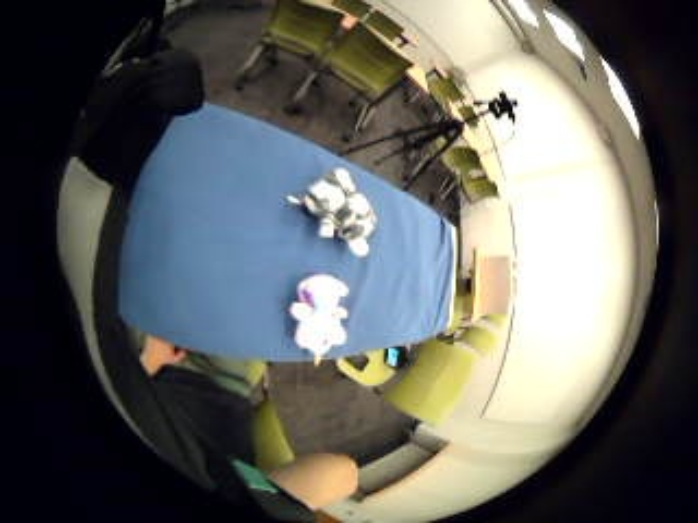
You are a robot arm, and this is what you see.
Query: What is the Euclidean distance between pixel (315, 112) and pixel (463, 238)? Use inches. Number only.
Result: 114.7
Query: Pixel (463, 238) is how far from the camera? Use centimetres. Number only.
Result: 262.4
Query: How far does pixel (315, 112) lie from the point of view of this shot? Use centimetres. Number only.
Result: 109.8
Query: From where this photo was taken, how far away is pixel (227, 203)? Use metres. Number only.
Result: 0.229
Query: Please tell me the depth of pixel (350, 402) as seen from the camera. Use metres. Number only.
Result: 1.178
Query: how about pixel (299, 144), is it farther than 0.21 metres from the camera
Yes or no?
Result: yes
